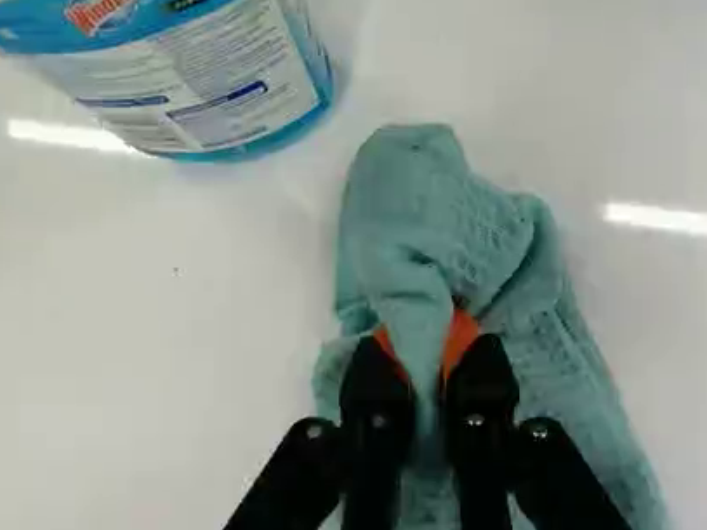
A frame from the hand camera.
what is distance of the green towel seen at (548,371) to the camera
A: 39 millimetres
B: 316 millimetres
C: 78 millimetres
D: 157 millimetres
Answer: D
i need the depth for the point at (46,112)
A: 979 millimetres
B: 1854 millimetres
C: 273 millimetres
D: 516 millimetres
Answer: C
From where this photo was taken, how far away is the point at (660,285)?
A: 87 millimetres
B: 40 millimetres
C: 190 millimetres
D: 414 millimetres
Answer: C
Could you estimate how far the point at (242,106) is from the camera?
A: 719 millimetres
B: 102 millimetres
C: 195 millimetres
D: 375 millimetres
Answer: C
Ranking the point at (11,44) and the point at (141,134) by distance from the camera, which comes out farther?
A: the point at (11,44)
B: the point at (141,134)
Answer: B
